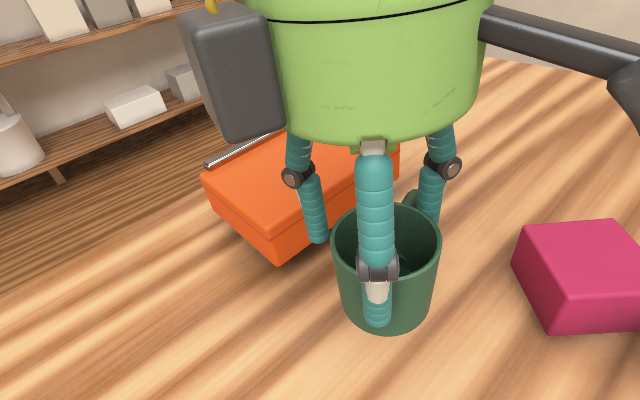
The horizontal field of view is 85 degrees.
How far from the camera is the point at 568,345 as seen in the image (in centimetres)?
25.4

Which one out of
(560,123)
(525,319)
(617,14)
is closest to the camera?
(525,319)

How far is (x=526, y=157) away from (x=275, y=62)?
0.416m

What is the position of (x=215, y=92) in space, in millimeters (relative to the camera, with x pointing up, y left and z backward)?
(31, 30, -101)

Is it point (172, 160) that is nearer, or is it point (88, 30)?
point (88, 30)

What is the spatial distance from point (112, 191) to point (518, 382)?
209.2 cm

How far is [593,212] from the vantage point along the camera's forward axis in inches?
13.67

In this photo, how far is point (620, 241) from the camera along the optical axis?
25.7 cm

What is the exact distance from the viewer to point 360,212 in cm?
12.9

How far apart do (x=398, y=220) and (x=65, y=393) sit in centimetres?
28.7

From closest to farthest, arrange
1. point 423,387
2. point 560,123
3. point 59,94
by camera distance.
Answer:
1. point 423,387
2. point 560,123
3. point 59,94

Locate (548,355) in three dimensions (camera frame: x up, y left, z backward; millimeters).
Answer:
(-111, -163, -251)

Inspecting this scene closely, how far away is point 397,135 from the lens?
0.363 ft

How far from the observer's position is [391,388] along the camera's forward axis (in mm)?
247

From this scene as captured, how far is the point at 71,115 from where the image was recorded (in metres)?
2.085

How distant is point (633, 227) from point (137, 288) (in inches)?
18.66

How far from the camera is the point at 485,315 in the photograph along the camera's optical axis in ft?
0.916

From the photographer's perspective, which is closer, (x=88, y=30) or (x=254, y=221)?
(x=254, y=221)

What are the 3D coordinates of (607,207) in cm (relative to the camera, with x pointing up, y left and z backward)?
(-0.7, -28.6, -35.0)

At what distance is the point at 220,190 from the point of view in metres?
0.324

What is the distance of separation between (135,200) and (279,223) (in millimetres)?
1783

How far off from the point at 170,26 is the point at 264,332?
8.100ft

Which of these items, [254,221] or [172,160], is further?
[172,160]
